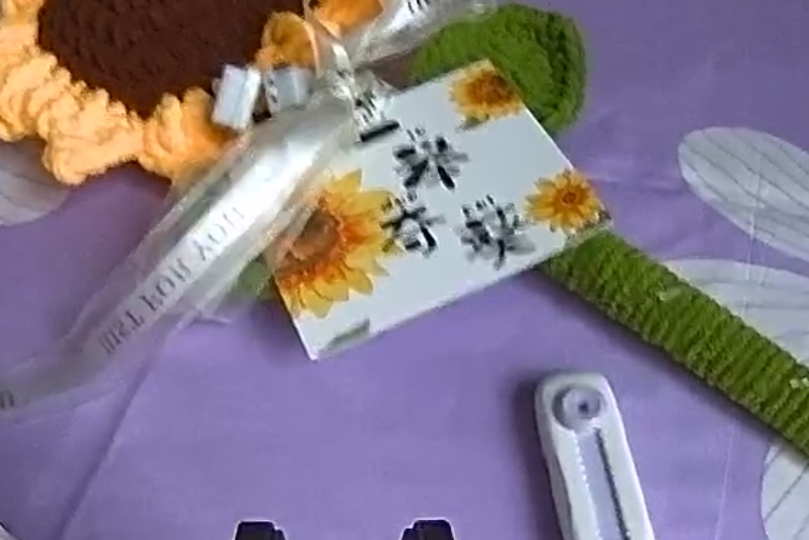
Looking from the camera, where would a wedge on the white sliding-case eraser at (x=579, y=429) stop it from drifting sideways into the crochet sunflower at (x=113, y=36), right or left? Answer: left
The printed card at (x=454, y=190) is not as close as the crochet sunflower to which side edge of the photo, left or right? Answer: left
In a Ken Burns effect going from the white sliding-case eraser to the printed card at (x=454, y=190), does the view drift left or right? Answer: left
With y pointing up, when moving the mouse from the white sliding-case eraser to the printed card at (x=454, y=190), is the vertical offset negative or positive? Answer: positive
